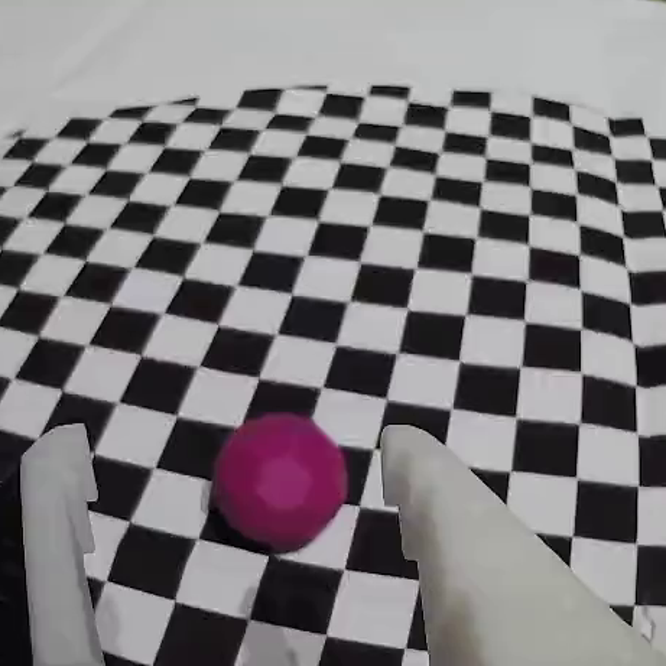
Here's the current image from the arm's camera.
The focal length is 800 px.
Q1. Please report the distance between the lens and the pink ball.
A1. 184 millimeters

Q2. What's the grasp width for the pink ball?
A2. 32 millimeters

